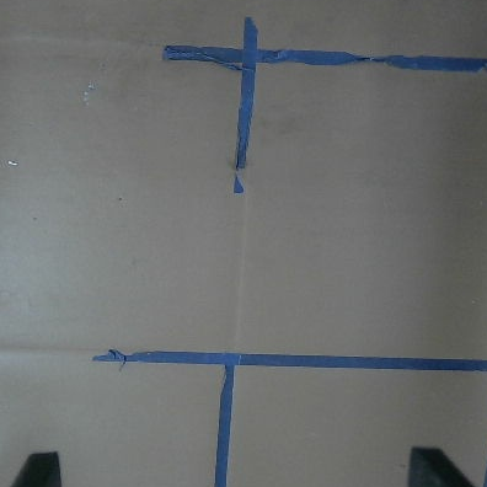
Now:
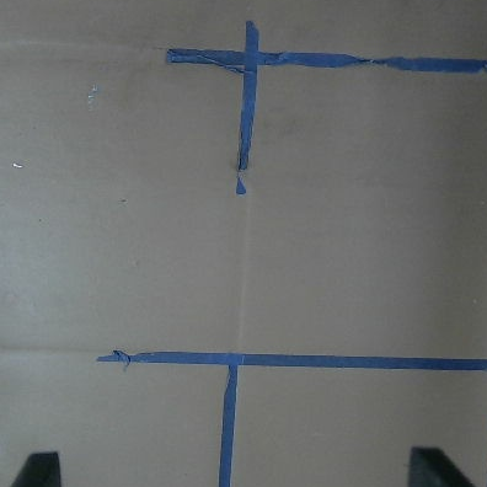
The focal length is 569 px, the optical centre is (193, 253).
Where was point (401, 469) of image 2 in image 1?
[398, 469]
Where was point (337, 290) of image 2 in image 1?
[335, 290]
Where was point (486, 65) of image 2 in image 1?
[486, 64]
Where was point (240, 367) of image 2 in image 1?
[237, 367]
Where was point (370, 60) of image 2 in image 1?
[370, 59]
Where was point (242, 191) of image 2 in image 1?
[240, 190]
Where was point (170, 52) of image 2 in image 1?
[167, 49]
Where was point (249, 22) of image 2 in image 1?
[247, 19]
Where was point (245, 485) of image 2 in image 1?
[241, 485]
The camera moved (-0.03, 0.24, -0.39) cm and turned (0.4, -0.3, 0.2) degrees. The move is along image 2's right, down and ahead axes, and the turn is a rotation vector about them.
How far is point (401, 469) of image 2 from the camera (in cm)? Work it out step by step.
Match in image 1: (398, 469)
Lens distortion: small
Corrected for the turn = (398, 469) rotated by (-0.4, 0.3, -0.2) degrees = (403, 473)
Disparity in y = 473 - 469 = 4 px, too small to triangulate
Depth ~ 50.5 cm
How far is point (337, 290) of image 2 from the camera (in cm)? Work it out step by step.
Match in image 1: (335, 290)
Lens distortion: small
Corrected for the turn = (335, 290) rotated by (-0.4, 0.3, -0.2) degrees = (338, 294)
Disparity in y = 294 - 290 = 4 px, too small to triangulate
Depth ~ 46.8 cm
